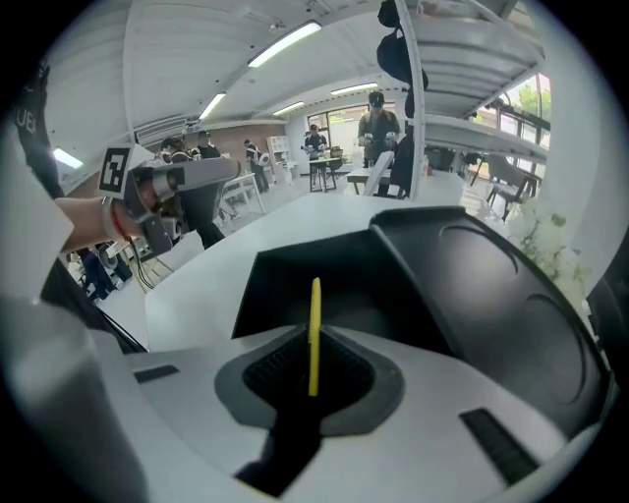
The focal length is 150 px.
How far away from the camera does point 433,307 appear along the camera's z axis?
0.075m

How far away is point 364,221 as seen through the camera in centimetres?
32.3

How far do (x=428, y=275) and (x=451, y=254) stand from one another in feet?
0.134

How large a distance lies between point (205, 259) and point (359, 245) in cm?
32.1

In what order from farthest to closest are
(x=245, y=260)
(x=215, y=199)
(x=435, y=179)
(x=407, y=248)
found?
(x=435, y=179) → (x=245, y=260) → (x=215, y=199) → (x=407, y=248)

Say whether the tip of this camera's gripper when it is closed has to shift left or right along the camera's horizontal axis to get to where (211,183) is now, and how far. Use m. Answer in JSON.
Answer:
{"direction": "left", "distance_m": 0.122}

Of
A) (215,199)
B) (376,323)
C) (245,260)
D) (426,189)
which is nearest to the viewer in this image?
(376,323)

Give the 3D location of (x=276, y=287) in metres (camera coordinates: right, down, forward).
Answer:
(-0.047, 0.042, 0.170)

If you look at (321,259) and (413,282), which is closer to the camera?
(413,282)

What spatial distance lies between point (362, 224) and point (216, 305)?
1.025 ft

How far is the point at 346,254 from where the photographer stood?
0.176 m

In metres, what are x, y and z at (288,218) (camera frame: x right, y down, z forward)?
(-0.076, -0.091, 0.389)

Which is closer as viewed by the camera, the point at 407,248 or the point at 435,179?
the point at 407,248

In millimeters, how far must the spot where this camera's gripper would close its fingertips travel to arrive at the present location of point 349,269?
94

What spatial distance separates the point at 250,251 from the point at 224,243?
104mm

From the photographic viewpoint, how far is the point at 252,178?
7.723ft

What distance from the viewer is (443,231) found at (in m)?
0.130

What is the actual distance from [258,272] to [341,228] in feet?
0.697

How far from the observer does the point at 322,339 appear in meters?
0.097

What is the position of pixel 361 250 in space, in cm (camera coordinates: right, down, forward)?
(5.4, -0.3, 17.4)

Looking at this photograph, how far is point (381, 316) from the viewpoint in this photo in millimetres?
148

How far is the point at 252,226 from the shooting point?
1.267ft

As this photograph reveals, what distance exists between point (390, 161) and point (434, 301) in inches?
23.16

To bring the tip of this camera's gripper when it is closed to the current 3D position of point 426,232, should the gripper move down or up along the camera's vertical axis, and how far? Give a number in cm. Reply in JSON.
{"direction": "up", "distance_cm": 7.4}

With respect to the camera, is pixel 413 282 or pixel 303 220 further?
pixel 303 220

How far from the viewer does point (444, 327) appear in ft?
0.212

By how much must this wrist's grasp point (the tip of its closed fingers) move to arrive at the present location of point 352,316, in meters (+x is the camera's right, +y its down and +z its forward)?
(0.048, 0.021, 0.051)
